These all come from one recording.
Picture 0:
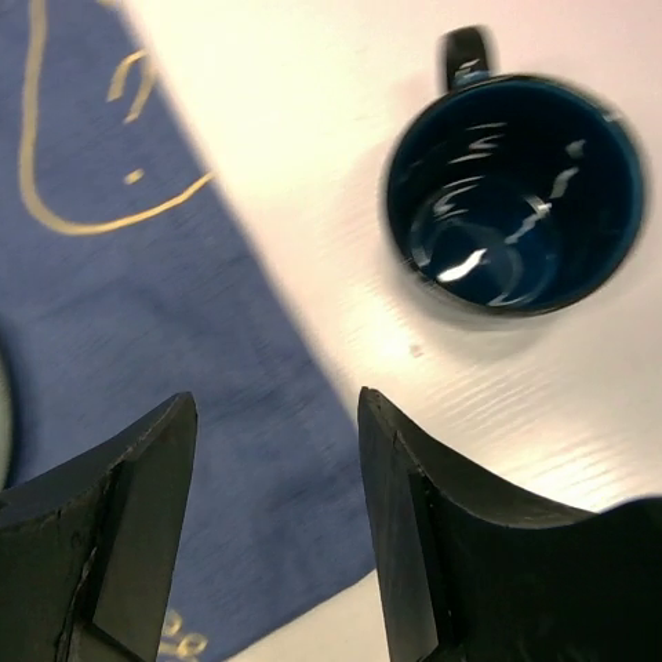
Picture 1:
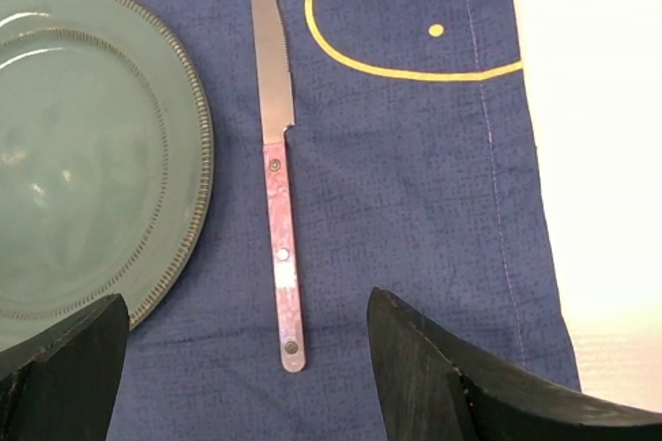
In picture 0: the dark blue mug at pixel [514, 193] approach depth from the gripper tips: 134mm
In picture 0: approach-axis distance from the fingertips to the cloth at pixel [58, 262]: 152mm
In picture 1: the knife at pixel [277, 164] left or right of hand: right
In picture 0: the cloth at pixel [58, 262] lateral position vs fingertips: left 130mm
